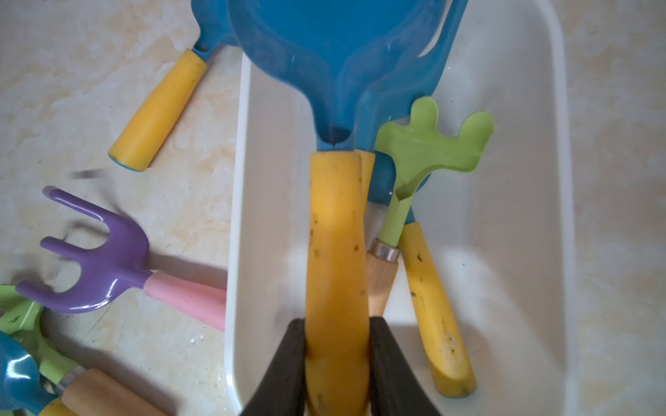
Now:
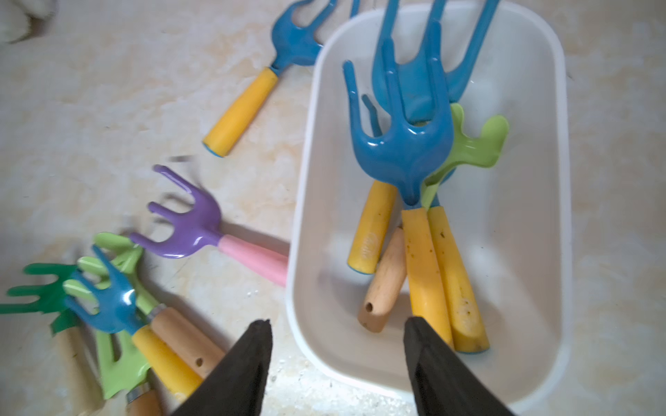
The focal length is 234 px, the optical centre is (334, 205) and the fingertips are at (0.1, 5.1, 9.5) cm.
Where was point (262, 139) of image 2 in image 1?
[193, 144]
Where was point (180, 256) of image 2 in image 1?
[92, 307]
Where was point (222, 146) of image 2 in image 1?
[137, 157]
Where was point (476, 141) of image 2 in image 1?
[453, 141]
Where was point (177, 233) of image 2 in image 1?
[86, 278]
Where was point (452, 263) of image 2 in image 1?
[432, 293]
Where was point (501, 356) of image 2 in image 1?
[492, 395]
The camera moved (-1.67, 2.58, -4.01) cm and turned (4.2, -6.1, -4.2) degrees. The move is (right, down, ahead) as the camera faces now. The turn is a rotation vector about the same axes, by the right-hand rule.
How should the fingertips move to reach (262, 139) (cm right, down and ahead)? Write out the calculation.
In image 1: (193, 144)
Lens distortion: small
Without the rotation = (193, 144) rotated by (-4.2, 6.1, 4.2) degrees = (231, 156)
Disparity in x = 231 - 262 = -31 px
Pixels from centre = 231 - 334 = -103 px
Depth = (focal length * move right - pixels from centre * move ahead) / disparity = (234 * (-1.67) - (-103) * (-4.01)) / (-31) = (-390.78 - 413.03) / (-31) = -803.81 / (-31) = 25.9 cm
Right of the camera: about -8.0 cm
Down from the camera: about -6.8 cm
Offset = (right, down, depth) - fingertips = (-8.0, -6.8, 25.9) - (0.1, 5.1, 9.5) = (-8.1, -11.9, 16.4) cm
Would closing now pinch that exact spot? no
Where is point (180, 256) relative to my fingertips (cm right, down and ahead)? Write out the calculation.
In image 1: (92, 307)
Lens distortion: small
Without the rotation = (92, 307) rotated by (-4.2, 6.1, 4.2) degrees = (126, 301)
Disparity in x = 126 - 180 = -54 px
Pixels from centre = 126 - 334 = -208 px
Depth = (focal length * move right - pixels from centre * move ahead) / disparity = (234 * (-1.67) - (-208) * (-4.01)) / (-54) = (-390.78 - 834.08) / (-54) = -1224.86 / (-54) = 22.7 cm
Right of the camera: about -15.0 cm
Down from the camera: about 4.7 cm
Offset = (right, down, depth) - fingertips = (-15.0, 4.7, 22.7) - (0.1, 5.1, 9.5) = (-15.1, -0.4, 13.2) cm
Would closing now pinch that exact spot? no
